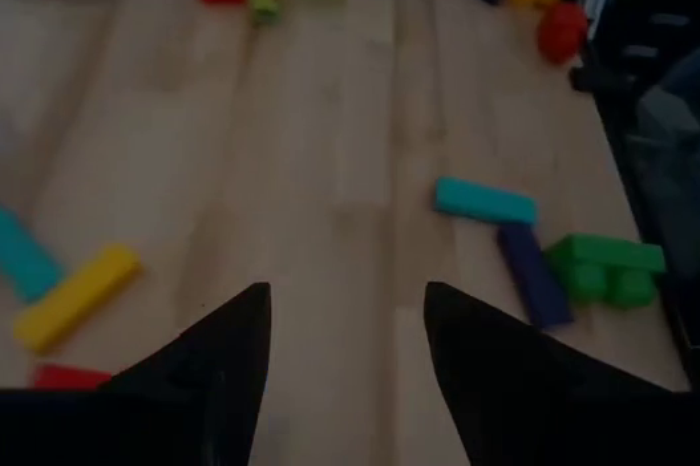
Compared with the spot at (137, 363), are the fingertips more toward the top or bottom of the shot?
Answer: top
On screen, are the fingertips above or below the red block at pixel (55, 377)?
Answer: above
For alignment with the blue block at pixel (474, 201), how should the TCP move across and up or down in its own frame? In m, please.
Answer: right 0.108, then down 0.032
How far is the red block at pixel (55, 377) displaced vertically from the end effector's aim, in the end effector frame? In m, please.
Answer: down 0.087
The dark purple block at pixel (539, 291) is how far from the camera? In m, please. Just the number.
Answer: 0.286
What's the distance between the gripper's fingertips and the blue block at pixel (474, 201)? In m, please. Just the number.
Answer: 0.237
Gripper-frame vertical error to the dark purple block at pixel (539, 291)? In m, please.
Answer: down 0.080
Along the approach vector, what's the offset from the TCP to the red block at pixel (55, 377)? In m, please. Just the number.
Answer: 0.079
